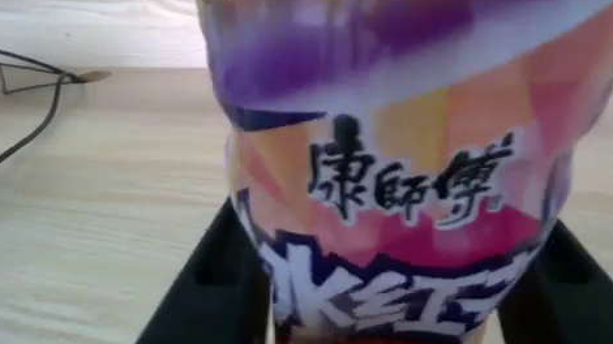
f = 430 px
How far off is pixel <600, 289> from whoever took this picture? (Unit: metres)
0.074 m

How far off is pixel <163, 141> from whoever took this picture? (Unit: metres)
0.394 m

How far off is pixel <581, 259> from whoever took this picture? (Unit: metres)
0.080 m

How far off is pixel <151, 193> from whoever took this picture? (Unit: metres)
0.326 m

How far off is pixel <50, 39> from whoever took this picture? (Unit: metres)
0.618 m

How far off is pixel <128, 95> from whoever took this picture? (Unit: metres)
0.500 m

